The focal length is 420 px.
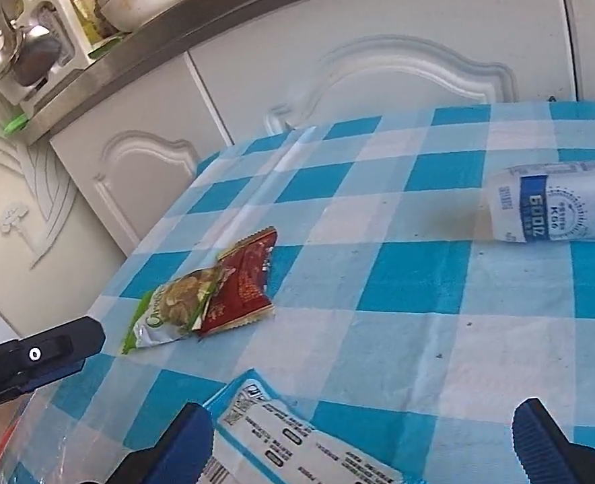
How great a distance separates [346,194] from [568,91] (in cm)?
24.7

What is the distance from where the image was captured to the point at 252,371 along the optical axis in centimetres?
20.5

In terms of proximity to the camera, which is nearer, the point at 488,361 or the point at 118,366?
the point at 488,361

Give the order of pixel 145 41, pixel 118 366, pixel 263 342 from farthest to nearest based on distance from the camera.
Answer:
1. pixel 145 41
2. pixel 118 366
3. pixel 263 342

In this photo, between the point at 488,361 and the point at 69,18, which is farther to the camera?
the point at 69,18

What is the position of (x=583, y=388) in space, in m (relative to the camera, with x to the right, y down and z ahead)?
(0.114, 0.057, 0.131)

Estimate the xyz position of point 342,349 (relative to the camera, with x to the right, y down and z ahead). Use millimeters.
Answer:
(22, 53, 201)

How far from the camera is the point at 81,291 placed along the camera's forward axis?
81.6 centimetres

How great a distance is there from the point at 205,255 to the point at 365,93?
0.239 meters

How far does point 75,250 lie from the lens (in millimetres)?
810

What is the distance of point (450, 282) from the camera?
0.207 metres

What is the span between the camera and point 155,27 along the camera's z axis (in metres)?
0.428

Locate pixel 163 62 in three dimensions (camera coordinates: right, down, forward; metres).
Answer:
(-0.179, -0.234, 0.486)

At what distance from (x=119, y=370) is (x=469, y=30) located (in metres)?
0.409

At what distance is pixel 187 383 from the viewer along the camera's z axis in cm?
22.6

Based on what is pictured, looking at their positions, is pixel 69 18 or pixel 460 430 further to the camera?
pixel 69 18

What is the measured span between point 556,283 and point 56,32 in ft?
2.327

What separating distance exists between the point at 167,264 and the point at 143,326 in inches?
4.02

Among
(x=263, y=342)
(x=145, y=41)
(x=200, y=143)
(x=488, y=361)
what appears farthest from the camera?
(x=200, y=143)

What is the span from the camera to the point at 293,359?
8.25 inches

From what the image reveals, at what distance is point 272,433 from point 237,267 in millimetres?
121

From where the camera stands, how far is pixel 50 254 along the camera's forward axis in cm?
75.9

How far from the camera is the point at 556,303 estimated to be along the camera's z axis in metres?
0.169
